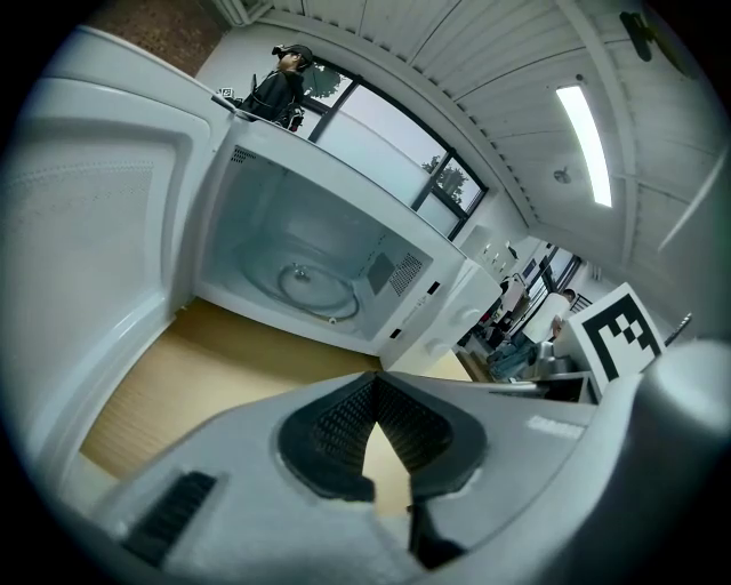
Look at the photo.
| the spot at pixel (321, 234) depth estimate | 45.4 cm |
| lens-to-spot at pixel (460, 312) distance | 25.2 cm |
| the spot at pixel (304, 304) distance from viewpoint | 29.3 cm |
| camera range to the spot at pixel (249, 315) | 22.3 cm |
